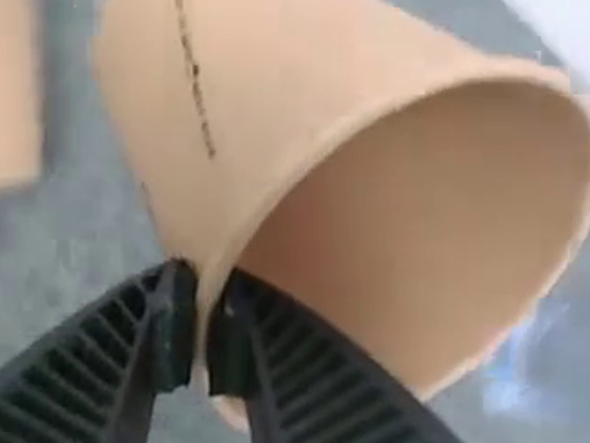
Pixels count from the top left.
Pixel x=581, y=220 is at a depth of 165 mm.
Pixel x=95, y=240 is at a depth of 334 mm.
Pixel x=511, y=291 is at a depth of 178 mm.
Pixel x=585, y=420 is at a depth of 481 mm.
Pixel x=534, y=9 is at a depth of 499 mm.
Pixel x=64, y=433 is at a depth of 95 mm.
